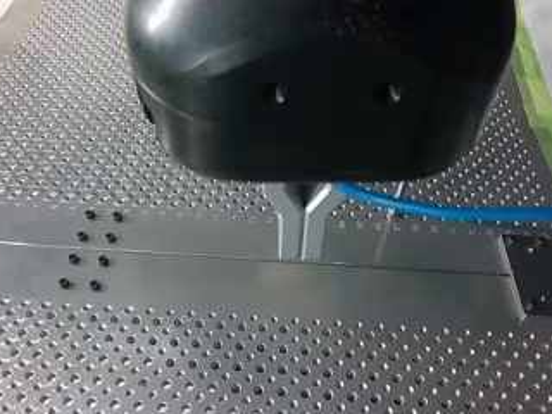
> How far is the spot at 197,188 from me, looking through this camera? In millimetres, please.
It's about 608 mm away.
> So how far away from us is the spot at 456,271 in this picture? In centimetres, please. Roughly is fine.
Somewhere near 54 cm.
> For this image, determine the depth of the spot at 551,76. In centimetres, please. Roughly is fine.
79 cm or so.
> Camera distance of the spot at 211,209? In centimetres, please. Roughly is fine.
59 cm or so.
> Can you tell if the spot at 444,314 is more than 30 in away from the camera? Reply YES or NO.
NO
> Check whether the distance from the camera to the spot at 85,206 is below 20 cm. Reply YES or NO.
NO
